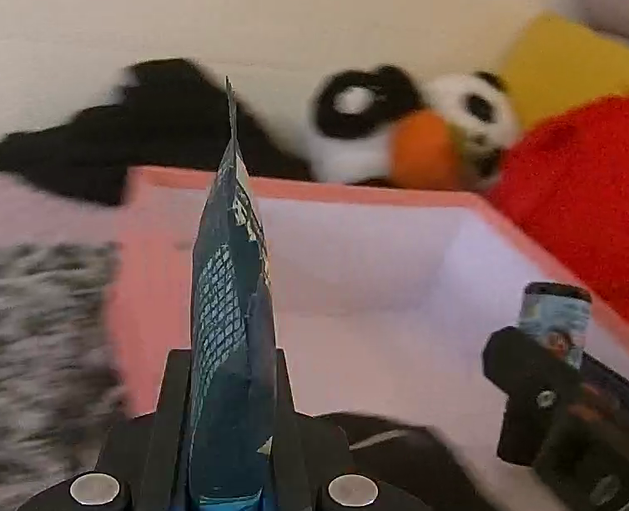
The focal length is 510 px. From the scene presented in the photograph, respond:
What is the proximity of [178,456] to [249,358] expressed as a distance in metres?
0.020

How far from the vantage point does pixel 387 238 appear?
1.620 ft

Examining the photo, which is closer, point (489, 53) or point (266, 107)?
point (266, 107)

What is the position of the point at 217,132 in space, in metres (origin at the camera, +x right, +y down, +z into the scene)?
(-0.110, -0.140, 0.676)

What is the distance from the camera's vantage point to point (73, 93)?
25.05 inches

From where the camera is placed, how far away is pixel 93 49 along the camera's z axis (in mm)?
619

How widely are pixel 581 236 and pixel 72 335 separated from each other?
1.477 ft

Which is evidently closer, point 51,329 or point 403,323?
point 51,329

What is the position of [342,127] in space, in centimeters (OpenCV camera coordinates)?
(3.3, -14.4, 67.7)

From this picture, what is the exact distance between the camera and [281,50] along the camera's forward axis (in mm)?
721

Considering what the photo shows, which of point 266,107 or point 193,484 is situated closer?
point 193,484

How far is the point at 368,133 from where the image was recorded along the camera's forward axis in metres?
0.673

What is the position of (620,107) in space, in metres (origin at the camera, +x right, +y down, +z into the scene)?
(0.344, -0.154, 0.594)

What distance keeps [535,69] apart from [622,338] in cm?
55.7

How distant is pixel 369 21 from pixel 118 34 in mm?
328

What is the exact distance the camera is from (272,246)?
1.468ft

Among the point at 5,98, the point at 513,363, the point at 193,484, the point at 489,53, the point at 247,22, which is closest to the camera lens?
the point at 193,484

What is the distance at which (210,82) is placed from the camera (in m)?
0.681

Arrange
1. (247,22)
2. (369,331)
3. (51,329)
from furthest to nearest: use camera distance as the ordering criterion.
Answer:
(247,22) → (369,331) → (51,329)

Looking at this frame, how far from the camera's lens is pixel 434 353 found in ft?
1.670

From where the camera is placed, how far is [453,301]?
541 mm

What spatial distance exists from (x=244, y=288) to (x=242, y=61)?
0.669 metres

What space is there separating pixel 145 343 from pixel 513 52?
0.763m
